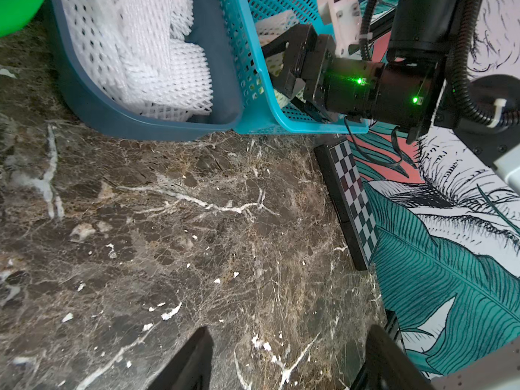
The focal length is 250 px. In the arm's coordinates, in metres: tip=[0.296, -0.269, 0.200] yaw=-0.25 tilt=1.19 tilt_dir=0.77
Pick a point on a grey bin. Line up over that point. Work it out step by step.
Grey bin: at (93, 107)
Spot straight below the gripper: (102, 331)
Error right in the image ≈ -0.062 m
Error up in the image ≈ 0.141 m
Image right, in the arm's axes = (cos(yaw), sin(yaw)) = (cos(-0.25), sin(-0.25)) = (0.969, -0.247)
Image up, in the arm's axes = (-sin(yaw), cos(yaw)) = (0.247, 0.969)
Move = error right × image right + error up × image up = -0.062 × (0.969, -0.247) + 0.141 × (0.247, 0.969) = (-0.025, 0.152) m
Target = tip + move = (0.296, -0.269) + (-0.025, 0.152) = (0.271, -0.117) m
Length of the move = √((-0.025)² + 0.152²) = 0.154 m
Lined up already (within 0.02 m)? 0.154 ≥ 0.02, so no
